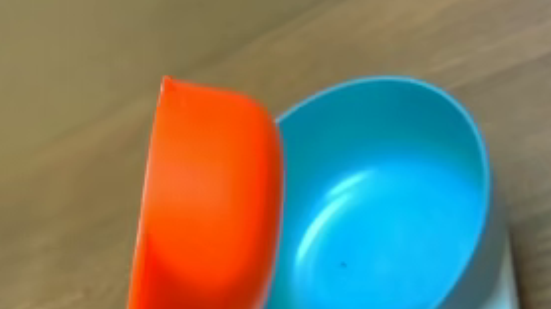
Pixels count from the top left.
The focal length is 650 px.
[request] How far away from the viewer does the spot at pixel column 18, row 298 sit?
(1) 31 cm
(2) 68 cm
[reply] (2)
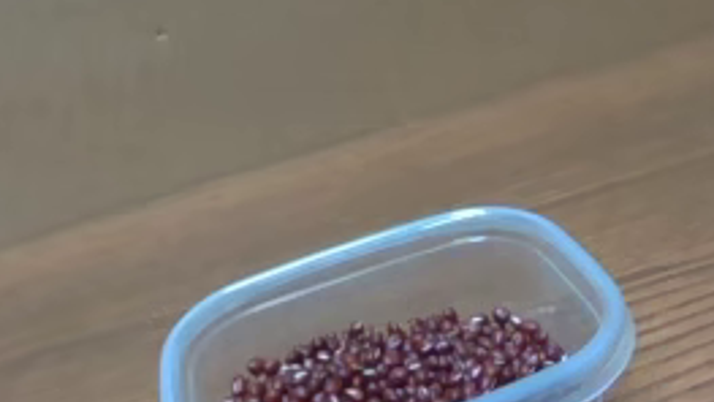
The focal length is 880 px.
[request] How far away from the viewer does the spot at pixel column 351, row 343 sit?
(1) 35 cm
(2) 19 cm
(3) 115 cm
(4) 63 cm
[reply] (1)
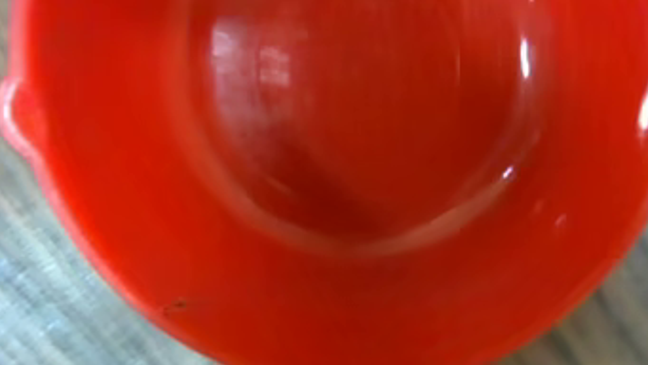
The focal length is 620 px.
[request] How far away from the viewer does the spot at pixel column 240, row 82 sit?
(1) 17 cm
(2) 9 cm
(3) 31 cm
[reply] (2)
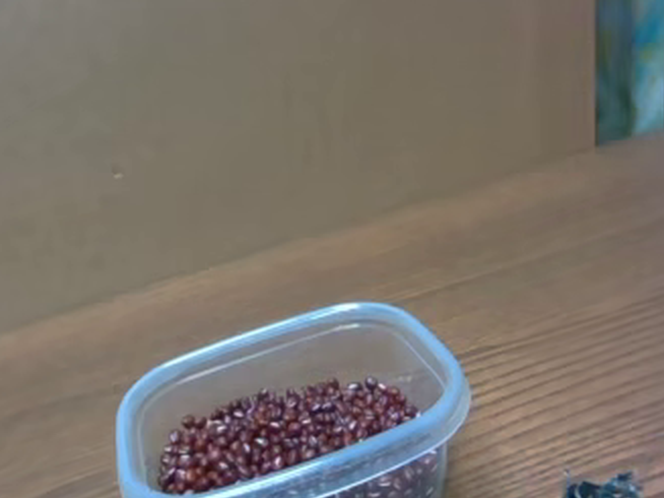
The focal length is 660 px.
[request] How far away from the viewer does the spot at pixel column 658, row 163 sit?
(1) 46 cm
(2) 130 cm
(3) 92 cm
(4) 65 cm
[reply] (4)
